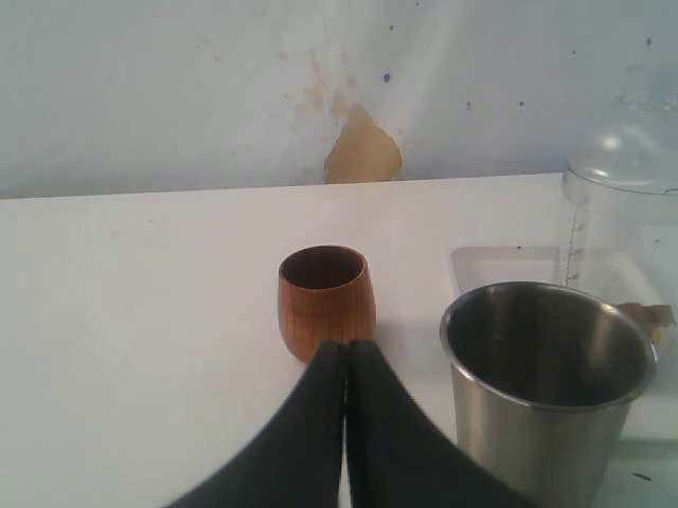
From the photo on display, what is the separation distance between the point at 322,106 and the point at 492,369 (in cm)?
45.0

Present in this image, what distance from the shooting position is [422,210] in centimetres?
63.4

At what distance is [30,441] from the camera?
1.197 ft

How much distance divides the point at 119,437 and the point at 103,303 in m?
0.168

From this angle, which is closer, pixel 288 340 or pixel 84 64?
pixel 288 340

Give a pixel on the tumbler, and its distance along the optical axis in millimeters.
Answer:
(546,381), 324 millimeters

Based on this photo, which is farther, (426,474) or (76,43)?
(76,43)

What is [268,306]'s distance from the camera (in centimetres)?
48.0

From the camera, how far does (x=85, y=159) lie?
2.376ft

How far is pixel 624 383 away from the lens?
25.8cm

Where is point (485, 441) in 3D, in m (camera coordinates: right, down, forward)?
(0.074, 0.105, 0.260)

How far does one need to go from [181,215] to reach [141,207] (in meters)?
0.064

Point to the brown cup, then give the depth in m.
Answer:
[325,295], 0.352 m

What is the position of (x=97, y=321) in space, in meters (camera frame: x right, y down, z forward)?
(-0.216, 0.082, 0.475)

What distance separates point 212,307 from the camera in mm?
484

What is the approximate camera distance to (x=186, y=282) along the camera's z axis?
523mm

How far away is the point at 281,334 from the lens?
1.398 ft

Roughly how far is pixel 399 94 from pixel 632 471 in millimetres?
485

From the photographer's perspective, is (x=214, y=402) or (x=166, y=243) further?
(x=166, y=243)
